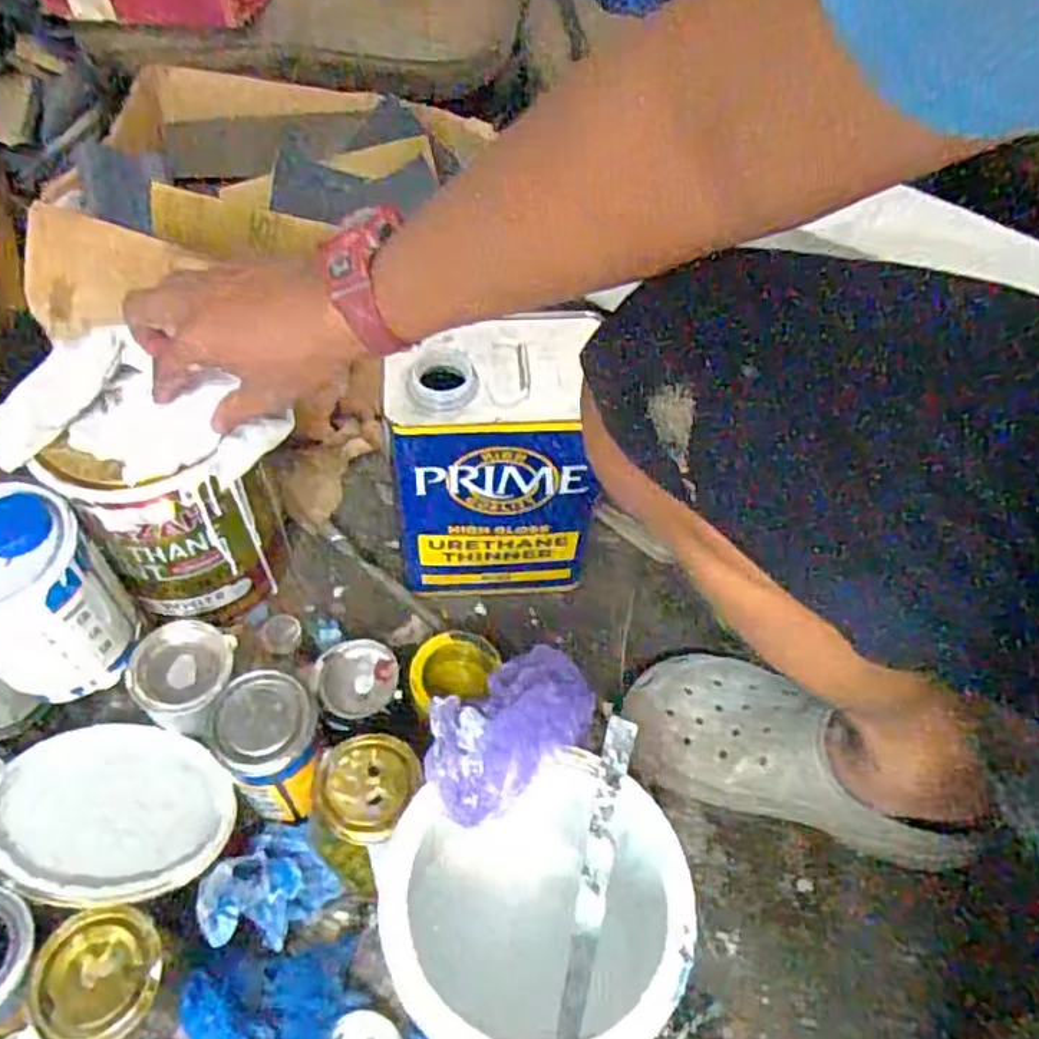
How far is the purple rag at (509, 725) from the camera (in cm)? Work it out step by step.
Edge pixels: (426, 780), (587, 682)
Real span ≈ 10.9 cm
Span in the image = √((587 − 426)² + (780 − 682)²) = 188 px
Focal length ≈ 830 px
Distance = focal length × real span ÷ span in the image = 830 × 10.9 ÷ 188 = 48.1 cm
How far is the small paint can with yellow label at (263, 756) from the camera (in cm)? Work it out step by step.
Edge pixels: (263, 669), (264, 820)
Real span ≈ 10.9 cm
Span in the image = √((264 − 263)² + (820 − 669)²) = 151 px
Distance = focal length × real span ÷ span in the image = 830 × 10.9 ÷ 151 = 59.9 cm
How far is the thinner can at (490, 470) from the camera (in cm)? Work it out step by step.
Edge pixels: (492, 320), (492, 592)
Real span ≈ 22.0 cm
Span in the image = 592 − 320 = 272 px
Distance = focal length × real span ÷ span in the image = 830 × 22.0 ÷ 272 = 67.1 cm
